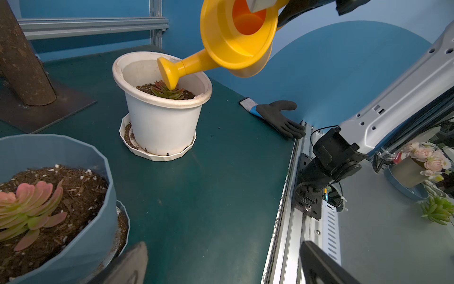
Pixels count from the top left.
Given the gripper's current pointing direction, how far ahead of the fingertips is the white pot at (162, 123)? Reply in plain English.
The forward offset of the white pot at (162, 123) from the gripper's fingertips along the approach axis is 20.1 cm.
How far away does the yellow watering can at (235, 37) sit from the point where this was shot? Reply in plain English.
The estimated depth of the yellow watering can at (235, 37) from the camera is 19.5 cm.
Tell me the sideways offset of the white pot at (162, 123) relative to the end effector. Reply in plain English.
The arm's lateral step to align the jaws with the white pot at (162, 123) is 10.5 cm left.
How far does the yellow watering can at (235, 37) sit to either side of the jaws? Reply in plain English.
Centering the tool tip on the yellow watering can at (235, 37) calls for a sideways translation of 1.4 cm right.
In the gripper frame, how far must I translate up or down so I'm aligned with the yellow watering can at (235, 37)? Reply in plain English.
Looking through the wrist camera, the vertical separation between the gripper's forward line and the yellow watering can at (235, 37) is 12.0 cm up.
